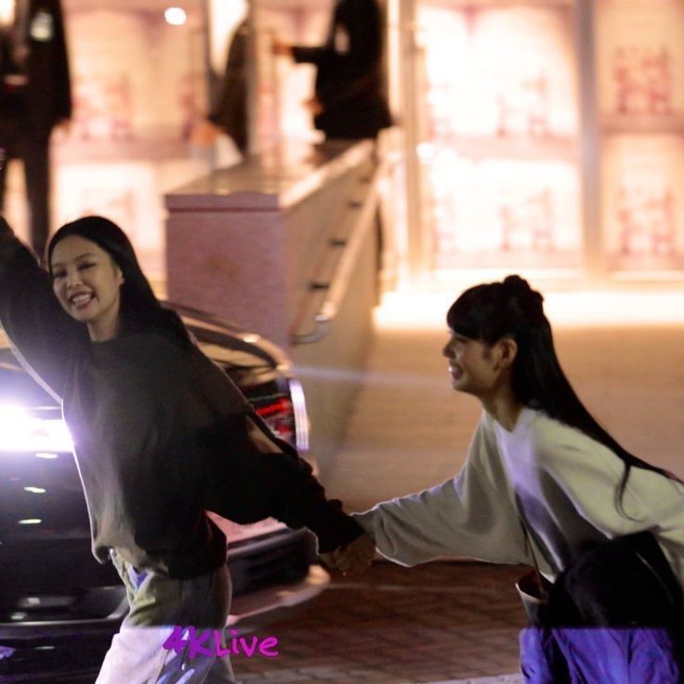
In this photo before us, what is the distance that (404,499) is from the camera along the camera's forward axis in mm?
8026

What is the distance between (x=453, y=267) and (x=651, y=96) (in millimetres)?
2052

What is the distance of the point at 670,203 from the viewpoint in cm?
2644

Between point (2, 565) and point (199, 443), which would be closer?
point (199, 443)

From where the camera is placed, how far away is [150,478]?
23.4 feet

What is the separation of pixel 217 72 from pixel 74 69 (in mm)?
2629

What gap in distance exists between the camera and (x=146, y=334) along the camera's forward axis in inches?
291

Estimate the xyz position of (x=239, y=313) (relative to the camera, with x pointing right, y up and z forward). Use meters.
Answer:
(-0.42, 0.12, 14.40)

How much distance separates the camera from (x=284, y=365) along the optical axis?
11433mm

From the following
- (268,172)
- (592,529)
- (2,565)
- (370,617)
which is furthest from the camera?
(268,172)

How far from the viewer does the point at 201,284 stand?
14.3m

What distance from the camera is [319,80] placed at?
71.9 feet

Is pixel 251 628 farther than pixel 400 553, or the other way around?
pixel 251 628

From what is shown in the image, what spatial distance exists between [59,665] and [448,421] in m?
8.85

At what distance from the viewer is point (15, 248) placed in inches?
318

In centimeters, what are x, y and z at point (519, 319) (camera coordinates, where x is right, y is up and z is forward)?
(37, 5, 725)

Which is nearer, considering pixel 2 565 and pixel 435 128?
pixel 2 565

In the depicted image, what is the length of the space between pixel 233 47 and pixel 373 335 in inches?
84.1

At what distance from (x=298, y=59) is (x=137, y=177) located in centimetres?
466

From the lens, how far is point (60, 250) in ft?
24.1

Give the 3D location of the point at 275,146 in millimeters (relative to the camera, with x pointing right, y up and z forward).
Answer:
(-416, 1225, 22019)

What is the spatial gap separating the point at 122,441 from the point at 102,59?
748 inches

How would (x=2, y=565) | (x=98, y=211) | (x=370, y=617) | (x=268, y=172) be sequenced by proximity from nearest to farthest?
(x=2, y=565), (x=370, y=617), (x=268, y=172), (x=98, y=211)
